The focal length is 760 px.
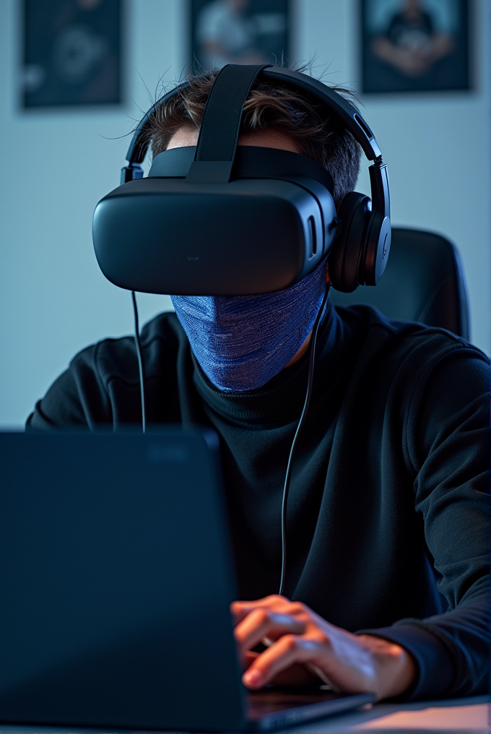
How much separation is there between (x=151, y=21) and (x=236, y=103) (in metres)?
1.65

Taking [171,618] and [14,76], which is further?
[14,76]

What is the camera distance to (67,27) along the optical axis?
7.57 ft

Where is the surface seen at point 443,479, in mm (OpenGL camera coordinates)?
(222, -126, -846)

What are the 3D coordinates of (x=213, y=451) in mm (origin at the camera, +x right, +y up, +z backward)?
(-17, -44, -396)

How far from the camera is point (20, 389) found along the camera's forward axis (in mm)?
2428

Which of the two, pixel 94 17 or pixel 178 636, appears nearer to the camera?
pixel 178 636

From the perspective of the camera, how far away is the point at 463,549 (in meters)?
0.76

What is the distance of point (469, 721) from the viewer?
0.50 meters

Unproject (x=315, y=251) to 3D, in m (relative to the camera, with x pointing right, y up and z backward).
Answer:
(0.07, 0.11, -0.73)

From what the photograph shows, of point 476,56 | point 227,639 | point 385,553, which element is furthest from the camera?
point 476,56

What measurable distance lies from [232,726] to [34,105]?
7.42 ft

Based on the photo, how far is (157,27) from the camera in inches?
88.4

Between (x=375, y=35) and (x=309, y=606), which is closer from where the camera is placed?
(x=309, y=606)

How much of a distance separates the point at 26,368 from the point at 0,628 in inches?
81.2

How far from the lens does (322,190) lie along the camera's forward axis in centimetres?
77

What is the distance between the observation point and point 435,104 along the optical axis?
2.13 metres

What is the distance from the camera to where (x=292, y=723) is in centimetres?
44

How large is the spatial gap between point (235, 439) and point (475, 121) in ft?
5.01

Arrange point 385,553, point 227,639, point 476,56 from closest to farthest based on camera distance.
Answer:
point 227,639 → point 385,553 → point 476,56

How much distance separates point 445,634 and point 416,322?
0.66m

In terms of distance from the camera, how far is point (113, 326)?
2344mm

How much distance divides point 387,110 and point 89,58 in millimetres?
907
